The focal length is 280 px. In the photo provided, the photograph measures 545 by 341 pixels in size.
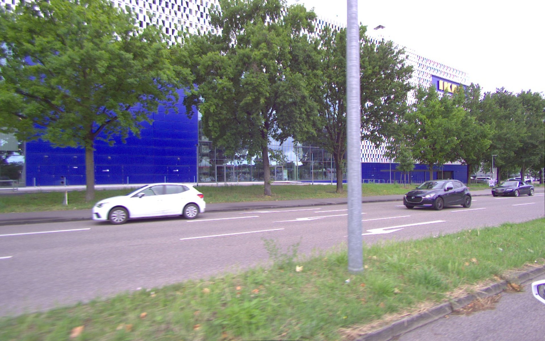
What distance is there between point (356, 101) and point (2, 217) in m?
13.9

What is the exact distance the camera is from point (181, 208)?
11017mm

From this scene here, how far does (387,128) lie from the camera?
27.1 metres

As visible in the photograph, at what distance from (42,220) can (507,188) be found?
32.8 m

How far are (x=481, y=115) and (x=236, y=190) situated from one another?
44019 millimetres

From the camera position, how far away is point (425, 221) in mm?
8450

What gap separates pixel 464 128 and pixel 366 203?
33906 mm

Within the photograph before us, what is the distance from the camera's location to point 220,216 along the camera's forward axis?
1068 cm

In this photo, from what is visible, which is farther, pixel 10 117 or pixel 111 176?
pixel 111 176

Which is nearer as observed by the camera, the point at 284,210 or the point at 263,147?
the point at 284,210

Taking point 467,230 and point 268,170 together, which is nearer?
point 467,230

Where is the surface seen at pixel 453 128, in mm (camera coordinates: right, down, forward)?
(23823, -5694, 37221)

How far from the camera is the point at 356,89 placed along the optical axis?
3.63 meters

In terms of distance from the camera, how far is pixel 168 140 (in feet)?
111

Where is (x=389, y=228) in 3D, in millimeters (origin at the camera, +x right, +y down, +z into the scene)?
(3052, 1431, 7398)

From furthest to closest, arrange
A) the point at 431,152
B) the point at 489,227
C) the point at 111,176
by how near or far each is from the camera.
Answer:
the point at 431,152 → the point at 111,176 → the point at 489,227

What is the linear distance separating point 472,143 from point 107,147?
1826 inches

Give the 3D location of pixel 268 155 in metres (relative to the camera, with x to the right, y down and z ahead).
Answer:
(-0.44, -1.26, 22.10)

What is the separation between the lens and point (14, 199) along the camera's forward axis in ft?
50.4

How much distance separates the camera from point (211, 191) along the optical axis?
11.7 meters

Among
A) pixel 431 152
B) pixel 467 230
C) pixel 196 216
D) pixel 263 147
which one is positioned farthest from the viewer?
pixel 431 152

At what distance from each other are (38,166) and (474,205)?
3586cm

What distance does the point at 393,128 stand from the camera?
26847mm
